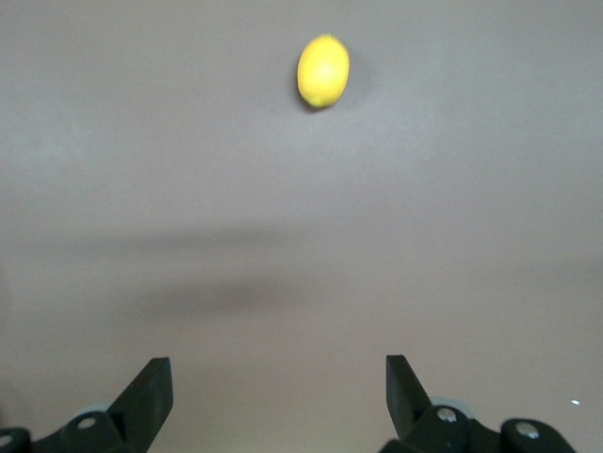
How wide is the lemon near (x=323, y=68) where the fingers would close on it (centimeters)? A rough figure will do. -> 6 centimetres.
